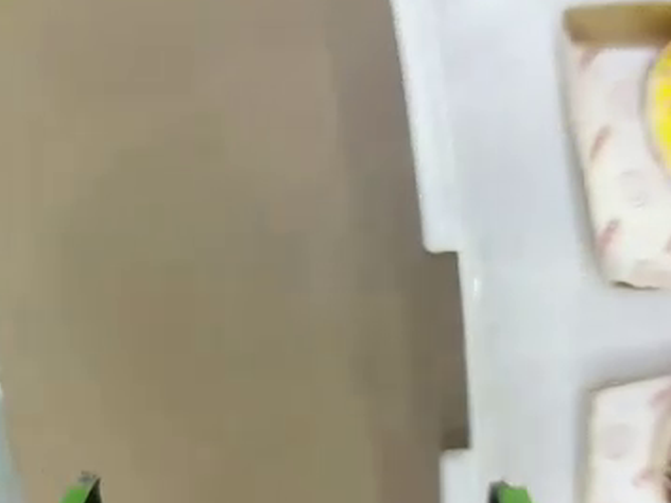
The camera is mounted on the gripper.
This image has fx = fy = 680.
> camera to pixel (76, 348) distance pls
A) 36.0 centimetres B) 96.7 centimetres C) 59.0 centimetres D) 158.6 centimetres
A) 36.0 centimetres
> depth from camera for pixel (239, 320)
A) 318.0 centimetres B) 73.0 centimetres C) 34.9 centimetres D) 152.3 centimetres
C) 34.9 centimetres
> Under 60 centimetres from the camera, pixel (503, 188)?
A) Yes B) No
A) Yes
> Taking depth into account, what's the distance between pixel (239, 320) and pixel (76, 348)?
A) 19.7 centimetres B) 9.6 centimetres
B) 9.6 centimetres
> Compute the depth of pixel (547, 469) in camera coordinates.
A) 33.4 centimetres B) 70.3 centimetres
A) 33.4 centimetres
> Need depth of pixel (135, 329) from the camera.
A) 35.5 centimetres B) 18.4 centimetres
A) 35.5 centimetres
